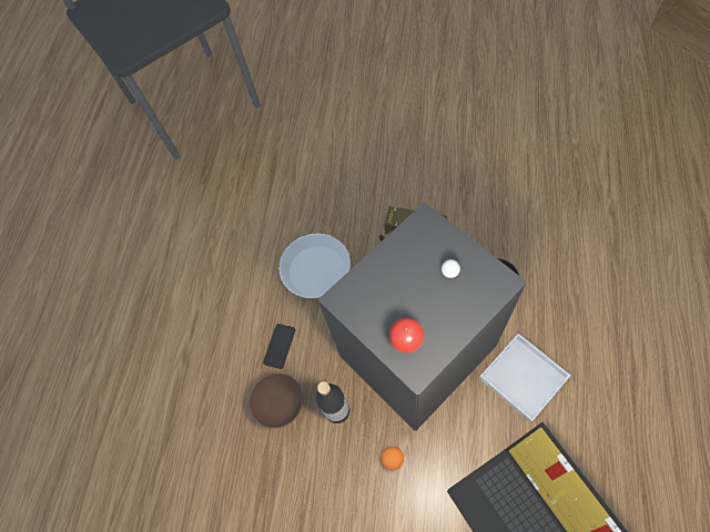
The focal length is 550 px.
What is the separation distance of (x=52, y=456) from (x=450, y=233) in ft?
4.510

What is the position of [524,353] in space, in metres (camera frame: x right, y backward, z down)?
(0.518, -1.682, 0.267)

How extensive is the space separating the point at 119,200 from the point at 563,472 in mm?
1752

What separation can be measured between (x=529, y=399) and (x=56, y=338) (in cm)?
154.5

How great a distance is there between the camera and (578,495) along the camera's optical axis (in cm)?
138.4

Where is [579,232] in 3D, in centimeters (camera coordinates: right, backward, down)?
(75.4, -184.4, -11.4)

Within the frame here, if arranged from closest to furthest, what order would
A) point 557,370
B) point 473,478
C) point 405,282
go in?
point 405,282, point 473,478, point 557,370

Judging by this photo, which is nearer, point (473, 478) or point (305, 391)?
point (473, 478)

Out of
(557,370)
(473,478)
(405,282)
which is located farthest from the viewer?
(557,370)

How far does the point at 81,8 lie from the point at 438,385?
5.607 feet

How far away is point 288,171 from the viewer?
2.060 meters

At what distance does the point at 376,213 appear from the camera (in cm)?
194.7

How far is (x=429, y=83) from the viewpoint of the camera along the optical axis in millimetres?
2183

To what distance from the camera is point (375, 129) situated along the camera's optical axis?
2109 mm

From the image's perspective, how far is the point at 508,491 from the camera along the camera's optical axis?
1511mm

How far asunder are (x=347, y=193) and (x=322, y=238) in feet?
0.718

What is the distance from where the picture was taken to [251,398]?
5.404 feet

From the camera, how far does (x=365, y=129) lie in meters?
2.113

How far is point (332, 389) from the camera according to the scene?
145.3 centimetres

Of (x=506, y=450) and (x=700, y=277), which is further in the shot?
(x=700, y=277)

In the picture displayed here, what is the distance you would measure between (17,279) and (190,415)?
2.794 feet

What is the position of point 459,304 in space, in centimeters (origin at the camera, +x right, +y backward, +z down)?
(24.0, -126.0, 8.8)
